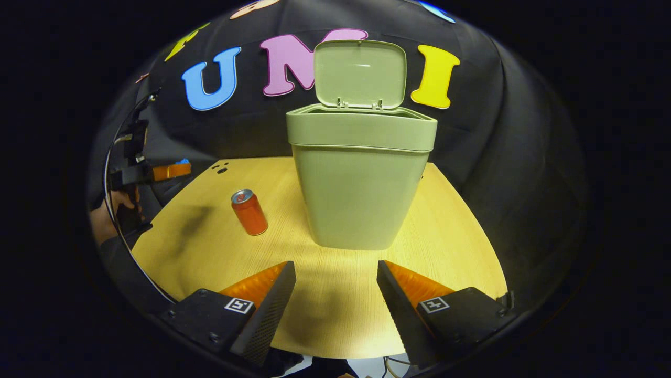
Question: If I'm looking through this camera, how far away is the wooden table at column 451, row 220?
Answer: roughly 38.2 centimeters

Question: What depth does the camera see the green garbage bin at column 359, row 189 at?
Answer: roughly 23.2 centimeters

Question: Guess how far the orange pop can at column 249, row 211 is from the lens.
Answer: roughly 32.6 centimeters

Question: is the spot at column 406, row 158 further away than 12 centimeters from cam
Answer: yes

